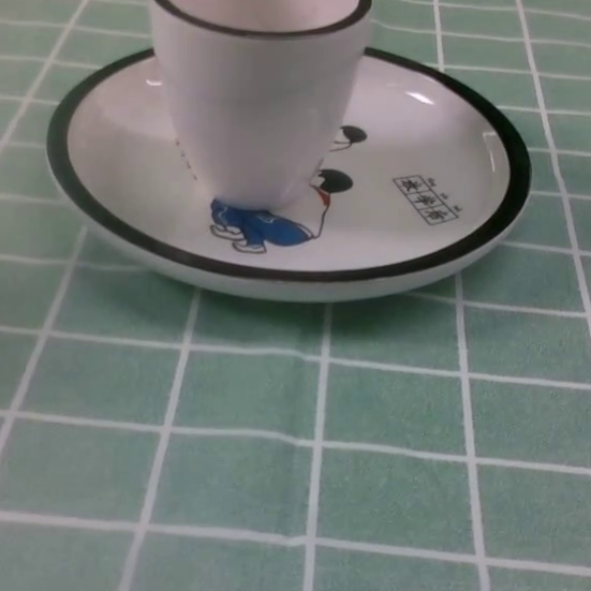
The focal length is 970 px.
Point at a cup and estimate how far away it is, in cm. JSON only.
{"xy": [260, 50], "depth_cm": 31.5}
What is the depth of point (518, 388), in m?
0.326
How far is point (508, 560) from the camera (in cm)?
27.4
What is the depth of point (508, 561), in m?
0.273
